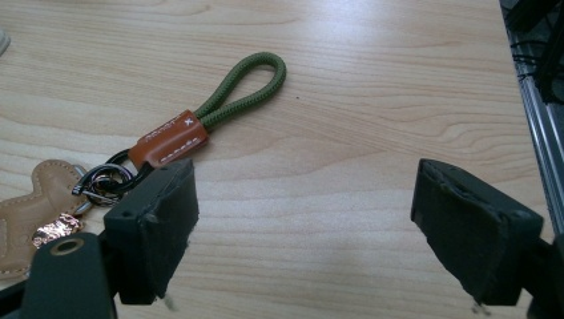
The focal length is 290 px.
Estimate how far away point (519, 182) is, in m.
0.158
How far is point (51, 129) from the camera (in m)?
0.162
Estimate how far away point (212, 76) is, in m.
0.181
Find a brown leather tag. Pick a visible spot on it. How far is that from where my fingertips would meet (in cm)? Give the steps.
Where the fingertips would meet: pixel (304, 176), depth ≈ 11.2 cm
Brown leather tag: pixel (178, 136), depth ≈ 14.8 cm
Forward = object depth - fingertip depth = 14.8 - 11.2 = 3.6 cm
Right of the fingertips ≈ -6.1 cm
Down from the fingertips ≈ -1.8 cm
Total distance = √(forward² + right² + down²) = √(3.6² + (-6.1)² + (-1.8)²) = 7.3 cm
